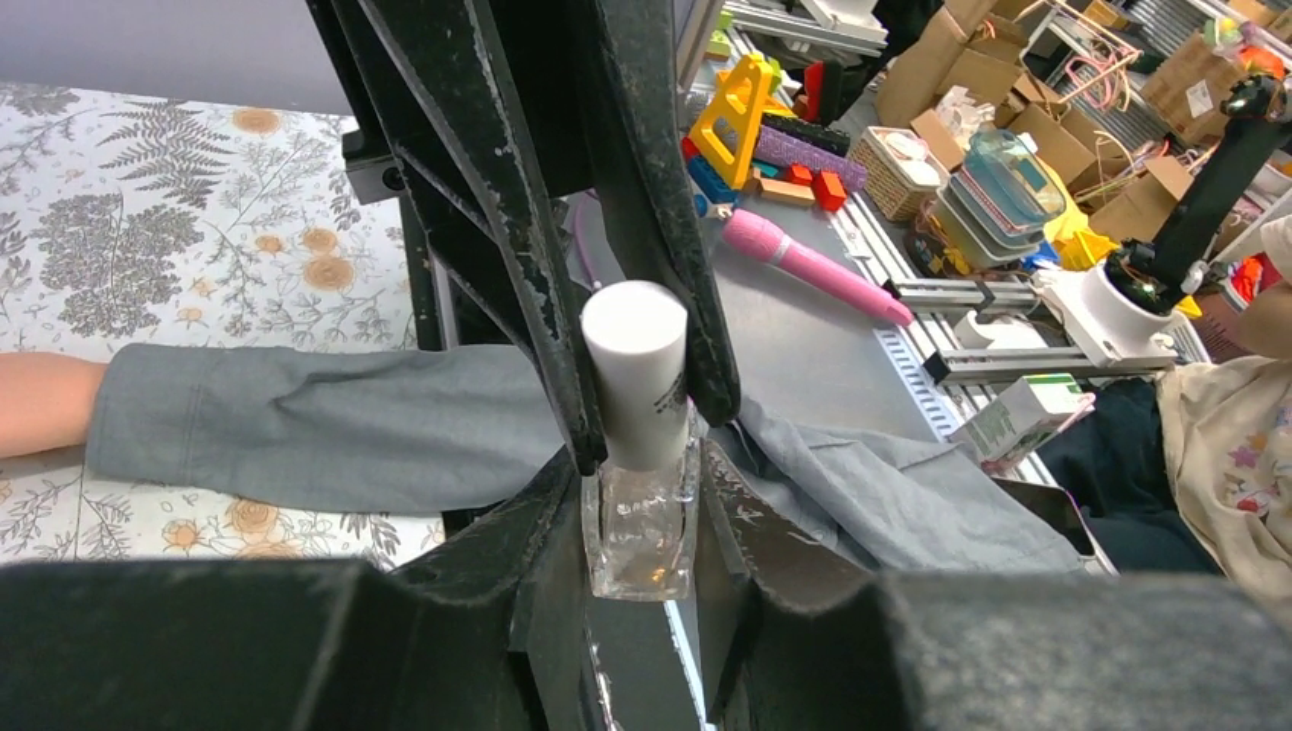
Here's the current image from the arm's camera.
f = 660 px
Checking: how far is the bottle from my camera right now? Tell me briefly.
The bottle appears at a camera distance of 0.116 m.

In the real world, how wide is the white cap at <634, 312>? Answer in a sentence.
The real width of the white cap at <634, 312> is roughly 0.013 m.

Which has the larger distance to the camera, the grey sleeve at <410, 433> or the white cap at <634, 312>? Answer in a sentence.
Comparing how far the grey sleeve at <410, 433> and the white cap at <634, 312> are from the camera, the farther is the grey sleeve.

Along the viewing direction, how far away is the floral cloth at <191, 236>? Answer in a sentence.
Measured from the camera, the floral cloth at <191, 236> is 0.527 m away.

